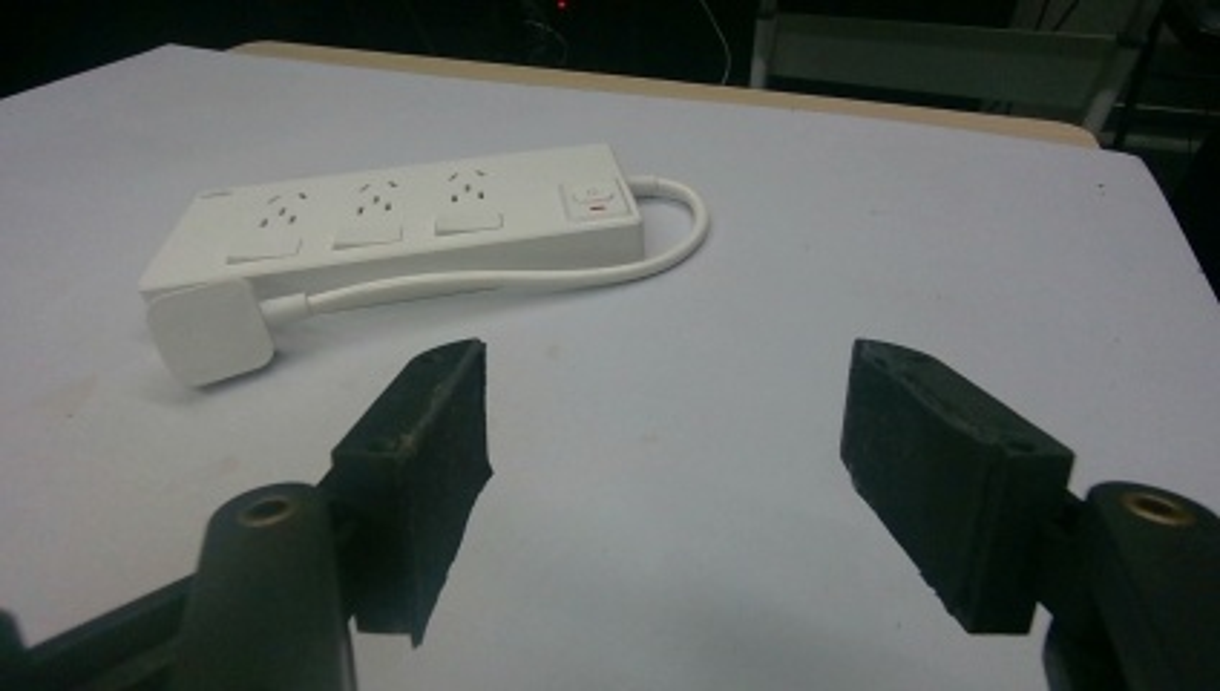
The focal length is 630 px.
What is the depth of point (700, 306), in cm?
26.9
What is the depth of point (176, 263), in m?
0.27
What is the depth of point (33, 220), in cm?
35.2
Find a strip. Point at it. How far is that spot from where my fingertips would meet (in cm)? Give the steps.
Where the fingertips would meet: pixel (658, 381), depth: about 11.2 cm
Strip: pixel (401, 217), depth: about 28.7 cm
Forward = object depth - fingertip depth = 28.7 - 11.2 = 17.5 cm
Right of the fingertips: about -10.4 cm
Down from the fingertips: about -6.5 cm
Distance = sqrt(forward^2 + right^2 + down^2) = sqrt(17.5^2 + (-10.4)^2 + (-6.5)^2) = 21.4 cm
